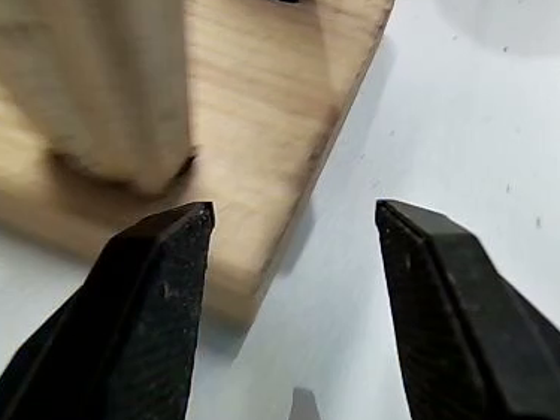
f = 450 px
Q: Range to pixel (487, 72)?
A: 7.6in
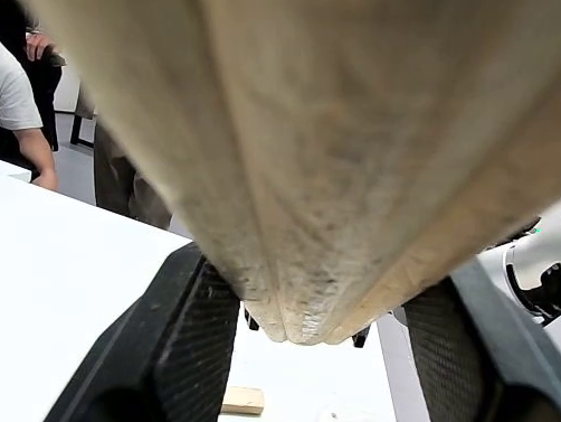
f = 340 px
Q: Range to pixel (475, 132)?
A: 1.4in
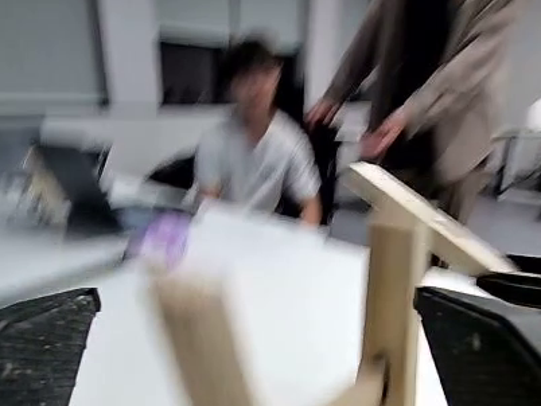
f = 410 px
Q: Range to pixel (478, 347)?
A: 2.9in
